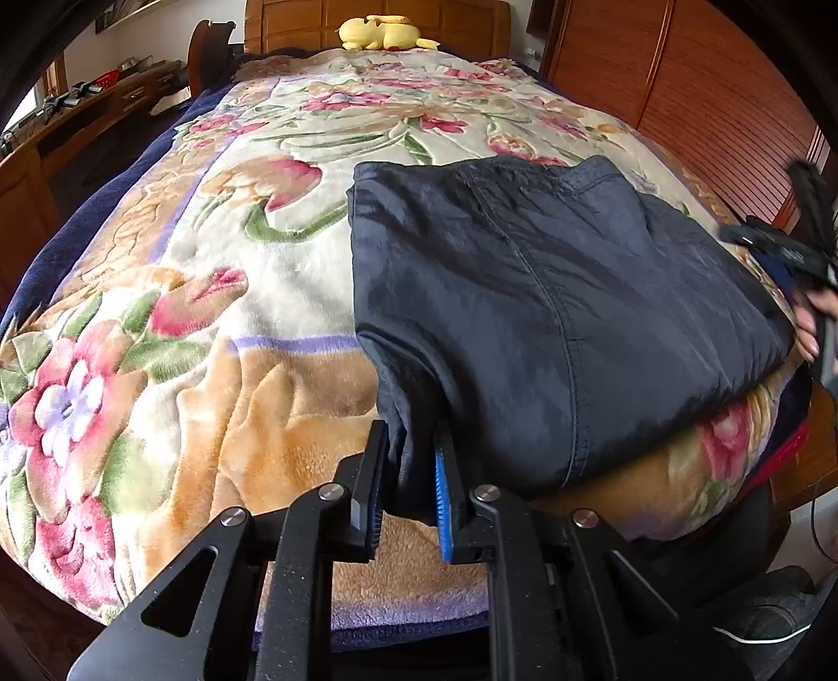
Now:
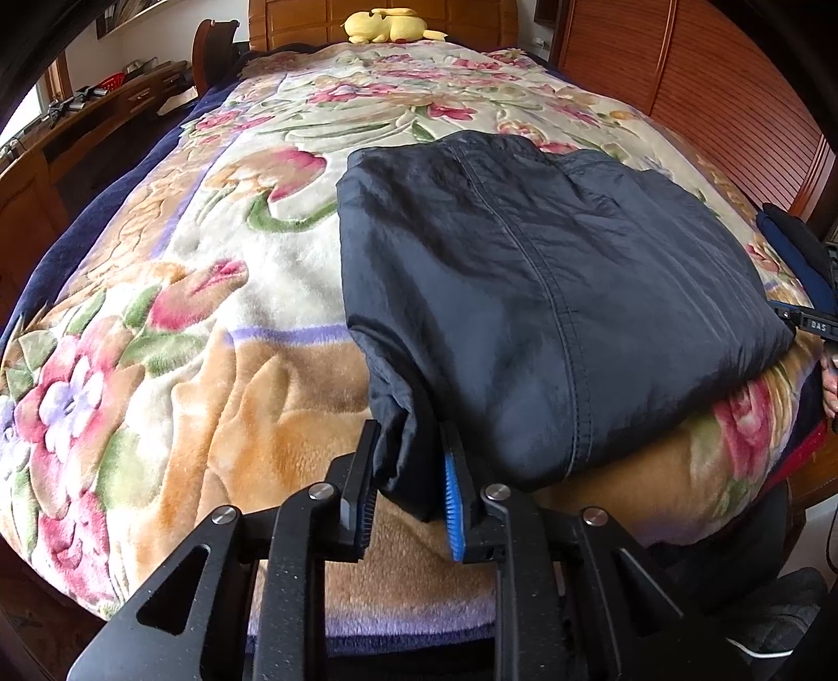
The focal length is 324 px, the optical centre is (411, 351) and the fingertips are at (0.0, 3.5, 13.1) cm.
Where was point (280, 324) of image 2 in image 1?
[283, 333]
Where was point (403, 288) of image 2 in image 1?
[415, 300]
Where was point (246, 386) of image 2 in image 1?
[253, 393]
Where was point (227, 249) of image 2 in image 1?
[225, 257]
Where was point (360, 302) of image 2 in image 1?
[371, 312]
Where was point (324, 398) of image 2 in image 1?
[329, 403]
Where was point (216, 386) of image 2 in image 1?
[223, 392]
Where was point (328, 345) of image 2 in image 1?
[330, 354]
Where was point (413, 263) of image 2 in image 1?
[427, 278]
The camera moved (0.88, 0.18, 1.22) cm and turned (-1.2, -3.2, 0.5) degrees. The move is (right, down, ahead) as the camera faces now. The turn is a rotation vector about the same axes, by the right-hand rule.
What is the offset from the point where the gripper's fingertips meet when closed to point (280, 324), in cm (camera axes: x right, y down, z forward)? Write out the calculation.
Match in image 1: (283, 333)
Lens distortion: small
With the camera's turn undone = (283, 333) rotated by (1.2, 3.2, -0.5) degrees = (303, 328)
Disparity in x = 303 - 280 = 23 px
Pixels from centre = 303 - 411 = -108 px
Depth = (focal length · move right - pixels from centre · move ahead) / disparity = (324 · 0.88 - (-108) · 1.22) / 23 = (285.12 - (-131.76)) / 23 = 416.88 / 23 = 18.1 cm
Right of the camera ≈ -7.7 cm
Down from the camera ≈ -1.6 cm
Offset = (right, down, depth) - fingertips = (-7.7, -1.6, 18.1) - (0.0, 3.5, 13.1) = (-7.7, -5.1, 5.0) cm
Would the fingertips close on that exact spot? no
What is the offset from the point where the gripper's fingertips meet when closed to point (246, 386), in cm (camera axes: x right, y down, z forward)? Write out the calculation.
Match in image 1: (253, 393)
Lens distortion: large, but it has little effect on this depth
With the camera's turn undone = (253, 393) rotated by (1.2, 3.2, -0.5) degrees = (276, 386)
Disparity in x = 276 - 246 = 30 px
Pixels from centre = 276 - 411 = -135 px
Depth = (focal length · move right - pixels from centre · move ahead) / disparity = (324 · 0.88 - (-135) · 1.22) / 30 = (285.12 - (-164.7)) / 30 = 449.82 / 30 = 15.0 cm
Right of the camera ≈ -8.4 cm
Down from the camera ≈ 1.8 cm
Offset = (right, down, depth) - fingertips = (-8.4, 1.8, 15.0) - (0.0, 3.5, 13.1) = (-8.4, -1.7, 1.9) cm
Would the fingertips close on that exact spot? no
